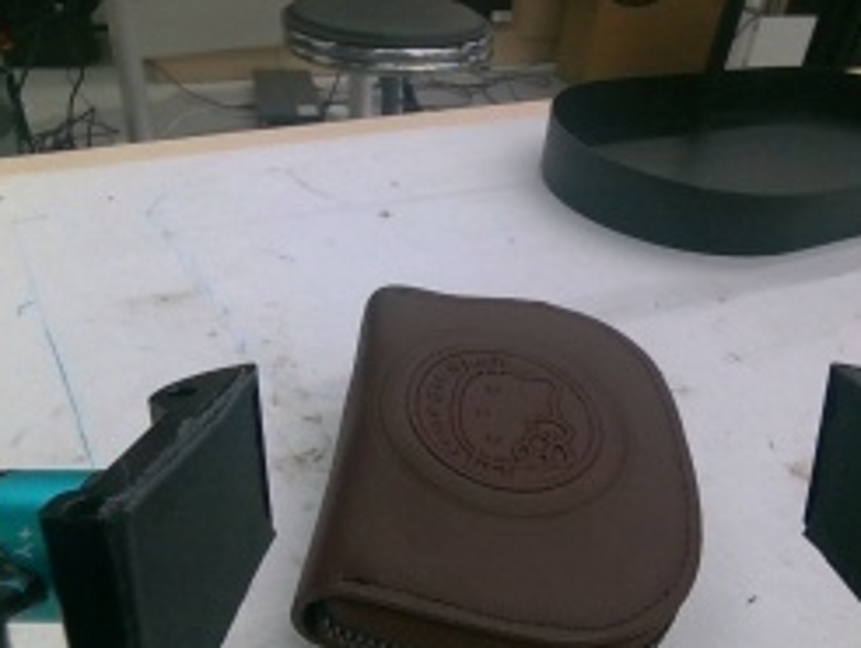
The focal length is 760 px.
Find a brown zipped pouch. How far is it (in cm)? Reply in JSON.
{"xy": [512, 492], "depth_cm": 16.9}
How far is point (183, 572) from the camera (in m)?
0.08
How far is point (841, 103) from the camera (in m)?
0.51
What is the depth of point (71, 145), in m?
1.82
